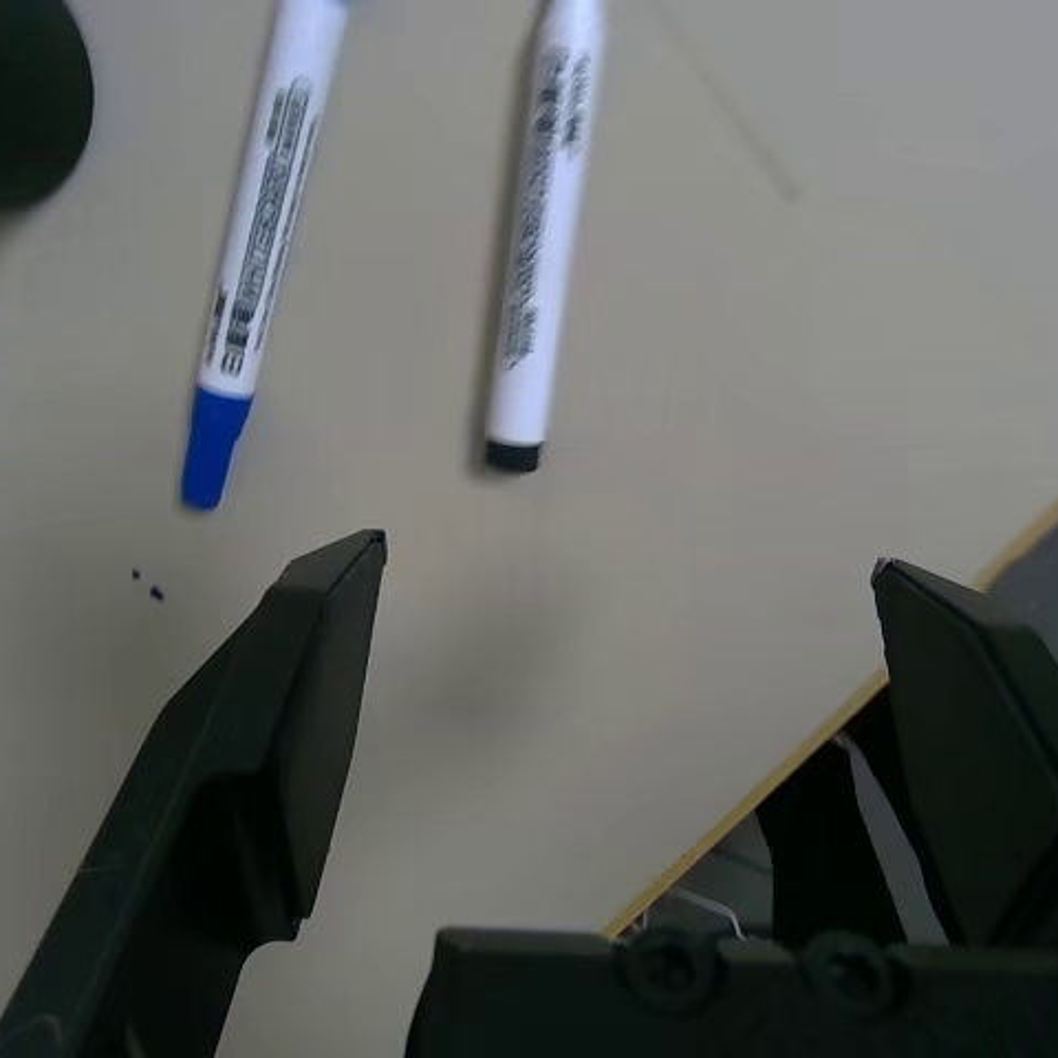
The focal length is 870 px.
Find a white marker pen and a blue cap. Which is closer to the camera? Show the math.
White marker pen: pixel (543, 254), depth ≈ 19.5 cm
Blue cap: pixel (219, 417), depth ≈ 21.7 cm
Depths: 19.5 < 21.7
Closer to the camera: white marker pen
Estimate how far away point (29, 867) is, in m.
0.280
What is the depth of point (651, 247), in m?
0.205
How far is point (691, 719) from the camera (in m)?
0.246
